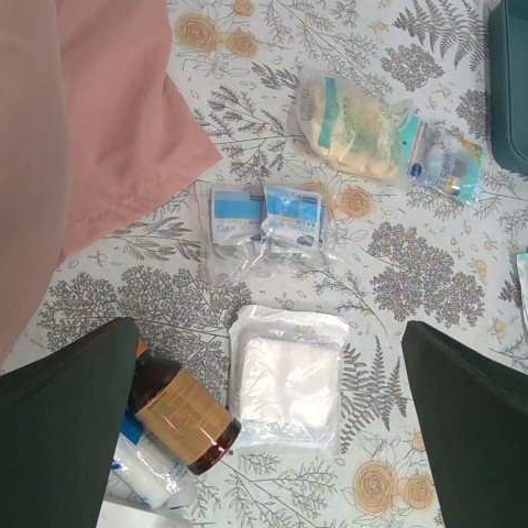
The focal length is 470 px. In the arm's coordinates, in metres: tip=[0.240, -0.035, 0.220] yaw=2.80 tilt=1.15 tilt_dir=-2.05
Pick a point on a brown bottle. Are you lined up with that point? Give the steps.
Brown bottle: pixel (189, 422)
Spot straight below the gripper: (186, 365)
Offset right in the image: about -0.001 m
Offset up in the image: about -0.039 m
Image right, in the arm's axes = (cos(yaw), sin(yaw)) = (cos(2.80), sin(2.80)) = (-0.942, 0.335)
Image up, in the arm's axes = (-sin(yaw), cos(yaw)) = (-0.335, -0.942)
Move = offset right * image right + offset up * image up = -0.001 * (-0.942, 0.335) + (-0.039) * (-0.335, -0.942) = (0.014, 0.036) m
Target = tip + move = (0.240, -0.035) + (0.014, 0.036) = (0.254, 0.001) m
Length of the move = sqrt(0.014^2 + 0.036^2) = 0.039 m
Lined up (within 0.02 m)? 0.039 >= 0.02, so no
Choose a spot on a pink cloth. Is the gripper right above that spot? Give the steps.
Pink cloth: pixel (51, 101)
Spot straight below the gripper: (186, 365)
Offset right in the image: about -0.073 m
Offset up in the image: about 0.069 m
Image right, in the arm's axes = (cos(yaw), sin(yaw)) = (cos(2.80), sin(2.80)) = (-0.942, 0.335)
Image up, in the arm's axes = (-sin(yaw), cos(yaw)) = (-0.335, -0.942)
Move = offset right * image right + offset up * image up = -0.073 * (-0.942, 0.335) + 0.069 * (-0.335, -0.942) = (0.046, -0.089) m
Target = tip + move = (0.240, -0.035) + (0.046, -0.089) = (0.286, -0.124) m
Length of the move = sqrt(0.046^2 + (-0.089)^2) = 0.100 m
Lined up (within 0.02 m)? 0.100 >= 0.02, so no
